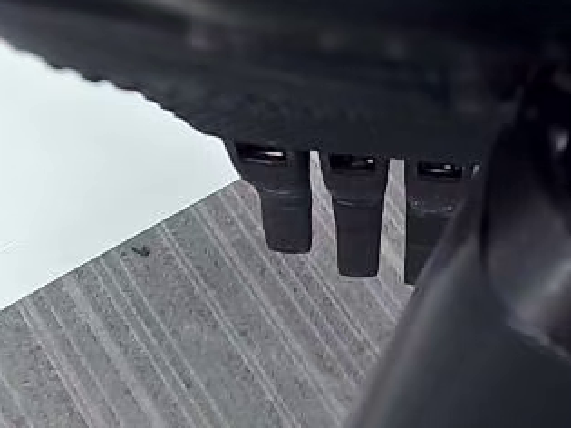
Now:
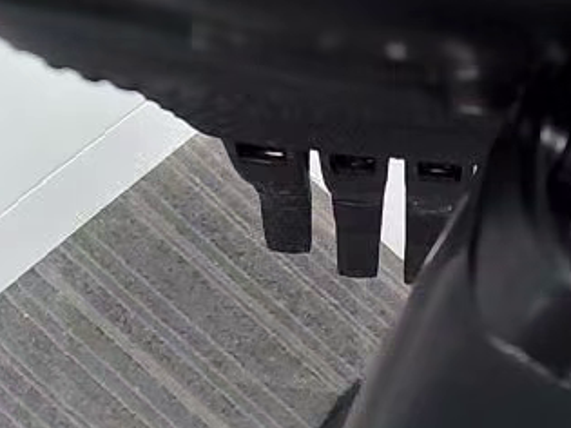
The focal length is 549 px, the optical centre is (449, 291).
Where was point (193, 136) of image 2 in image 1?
hidden
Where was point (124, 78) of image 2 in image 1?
on the gripper
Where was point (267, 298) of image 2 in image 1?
hidden
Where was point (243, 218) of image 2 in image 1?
hidden
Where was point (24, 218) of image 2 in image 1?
hidden
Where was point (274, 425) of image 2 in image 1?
hidden
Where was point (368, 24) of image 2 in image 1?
on the gripper
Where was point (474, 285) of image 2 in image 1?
on the gripper
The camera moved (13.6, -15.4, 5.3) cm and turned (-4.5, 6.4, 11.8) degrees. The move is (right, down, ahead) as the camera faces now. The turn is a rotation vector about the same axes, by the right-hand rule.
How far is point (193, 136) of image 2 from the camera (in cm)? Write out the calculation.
Match in image 1: hidden, so can't triangulate
Depth ~ 70.3 cm
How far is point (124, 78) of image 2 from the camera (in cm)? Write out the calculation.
Match in image 1: it moves with the camera, so can't triangulate
Depth ~ 6.1 cm
